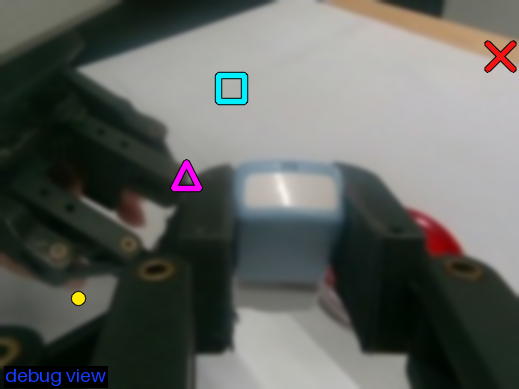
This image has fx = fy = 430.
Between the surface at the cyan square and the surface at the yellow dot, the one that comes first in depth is the surface at the yellow dot.
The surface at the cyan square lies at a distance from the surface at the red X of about 11.4 inches.
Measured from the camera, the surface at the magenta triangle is 6.6 inches away.
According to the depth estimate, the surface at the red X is 18.0 inches from the camera.
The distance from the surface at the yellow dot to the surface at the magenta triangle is 5.0 inches.
